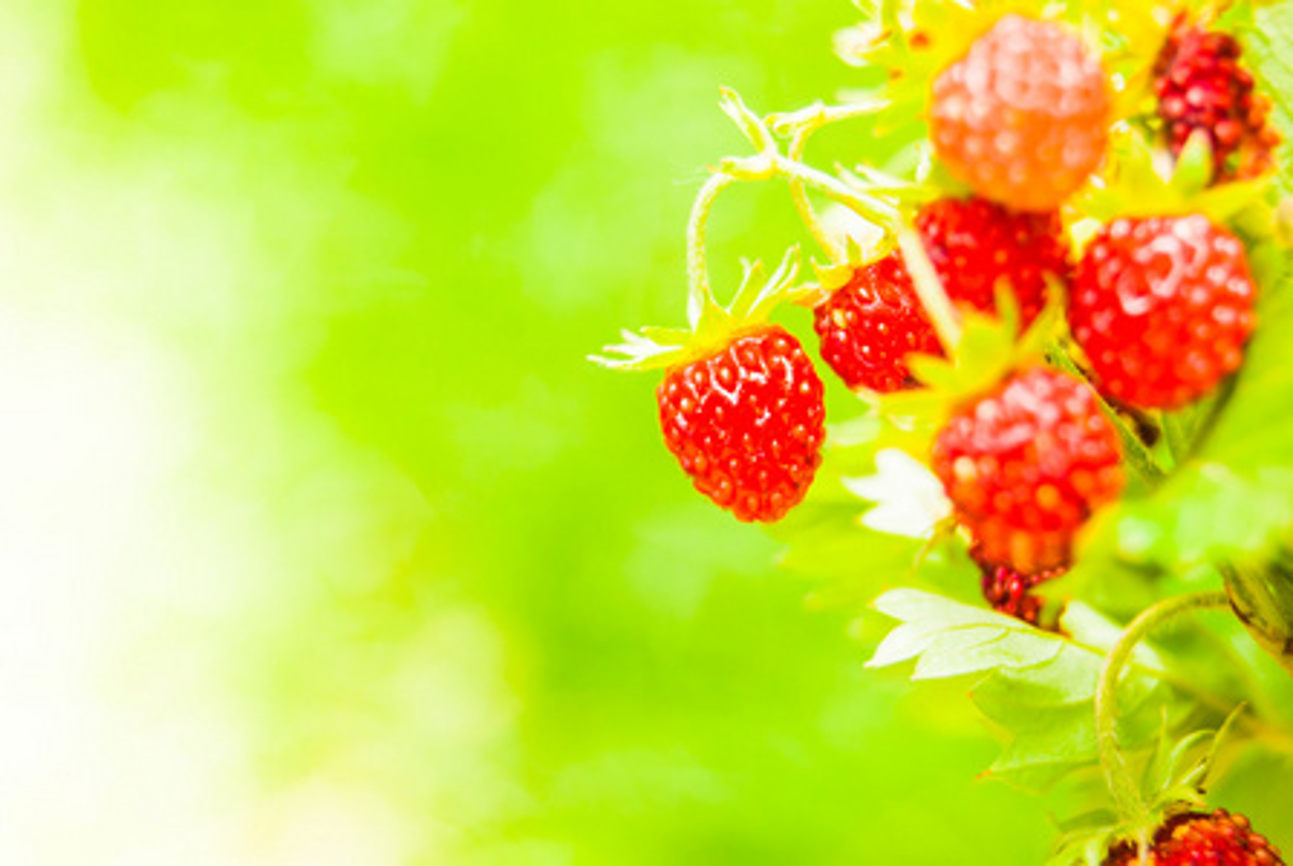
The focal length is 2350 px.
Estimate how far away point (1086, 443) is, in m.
0.136
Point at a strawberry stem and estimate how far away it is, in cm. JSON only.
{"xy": [1109, 694], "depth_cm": 15.8}
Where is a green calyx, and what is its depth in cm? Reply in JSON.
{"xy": [974, 362], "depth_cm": 13.8}
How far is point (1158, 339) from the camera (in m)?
0.139
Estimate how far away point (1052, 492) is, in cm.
13.6
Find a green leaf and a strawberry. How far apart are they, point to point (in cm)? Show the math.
Green leaf: pixel (1023, 679), depth ≈ 18.5 cm
Strawberry: pixel (737, 396), depth ≈ 17.1 cm
Offset across the image ≈ 3.2 cm
Depth offset = 18.5 - 17.1 = 1.4 cm
Total distance = sqrt(offset across the image^2 + depth offset^2) = sqrt(3.2^2 + 1.4^2) = 3.5 cm
